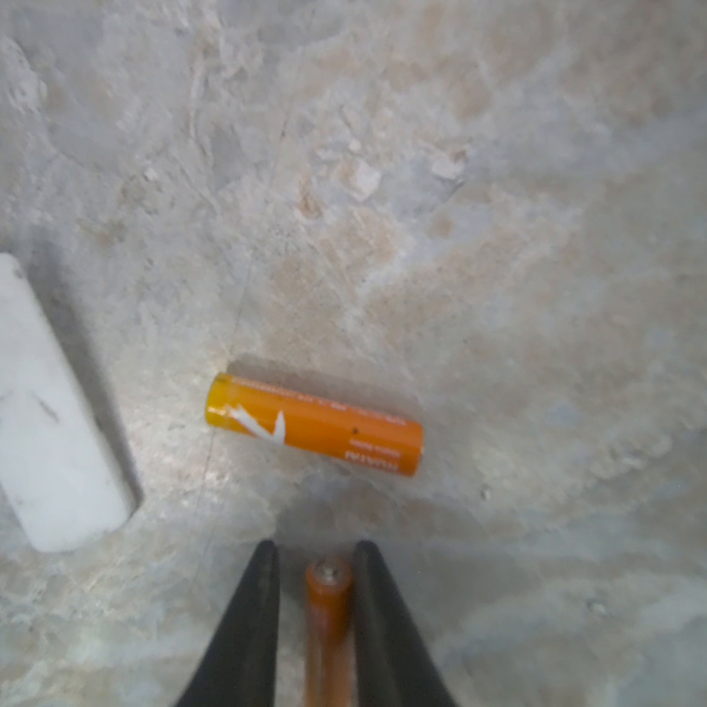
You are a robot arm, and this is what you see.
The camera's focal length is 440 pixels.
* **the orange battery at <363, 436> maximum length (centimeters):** 4.2
